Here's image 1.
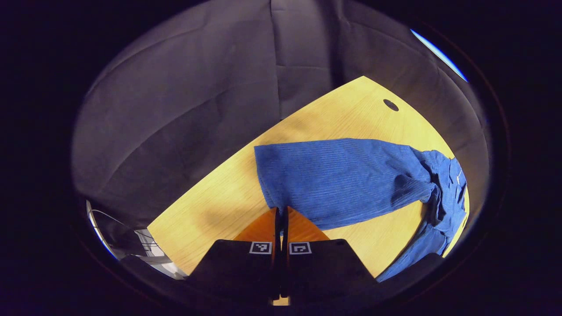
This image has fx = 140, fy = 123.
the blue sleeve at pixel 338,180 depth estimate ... 7.1 in.
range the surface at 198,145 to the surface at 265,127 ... 14.6 in.
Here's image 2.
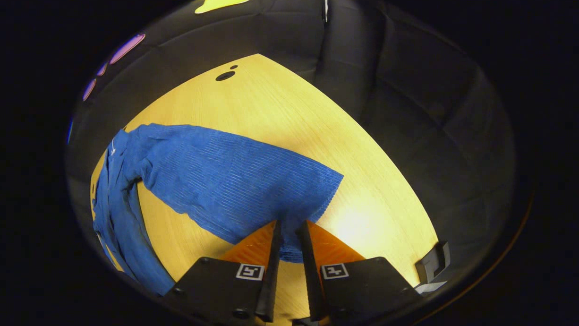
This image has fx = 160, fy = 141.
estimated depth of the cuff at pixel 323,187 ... 6.1 in.
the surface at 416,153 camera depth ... 17.7 in.
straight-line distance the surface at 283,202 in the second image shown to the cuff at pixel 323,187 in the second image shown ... 1.8 in.
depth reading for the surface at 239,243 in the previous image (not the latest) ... 2.9 in.
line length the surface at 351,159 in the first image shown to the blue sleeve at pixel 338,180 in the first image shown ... 1.8 in.
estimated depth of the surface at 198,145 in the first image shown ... 22.1 in.
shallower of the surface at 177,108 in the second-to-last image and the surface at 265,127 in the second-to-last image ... The surface at 177,108 in the second-to-last image.
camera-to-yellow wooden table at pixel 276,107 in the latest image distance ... 9.0 in.
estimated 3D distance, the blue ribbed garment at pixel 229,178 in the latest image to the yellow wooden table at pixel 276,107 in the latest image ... 5.7 in.
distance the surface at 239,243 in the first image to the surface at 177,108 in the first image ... 21.1 in.
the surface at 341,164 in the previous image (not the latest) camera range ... 7.6 in.
